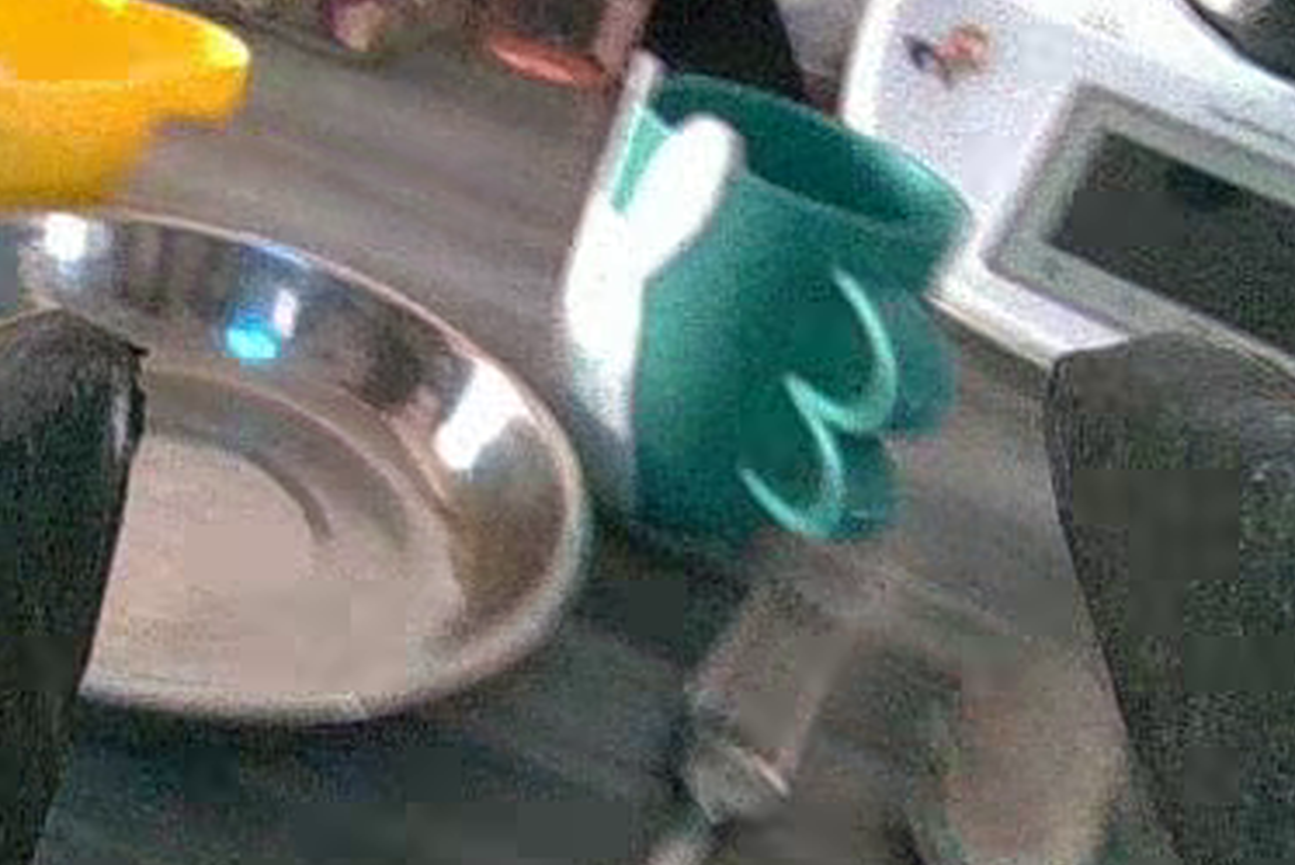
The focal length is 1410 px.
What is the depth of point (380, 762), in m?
0.239
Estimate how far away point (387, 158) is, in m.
0.499
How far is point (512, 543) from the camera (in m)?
0.277
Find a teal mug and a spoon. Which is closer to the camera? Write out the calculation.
Teal mug: at (751, 338), depth ≈ 29.1 cm
Spoon: at (1012, 825), depth ≈ 25.8 cm
Depths: 25.8 < 29.1
Closer: spoon
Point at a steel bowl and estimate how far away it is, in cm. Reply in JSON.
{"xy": [359, 519], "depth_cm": 28.9}
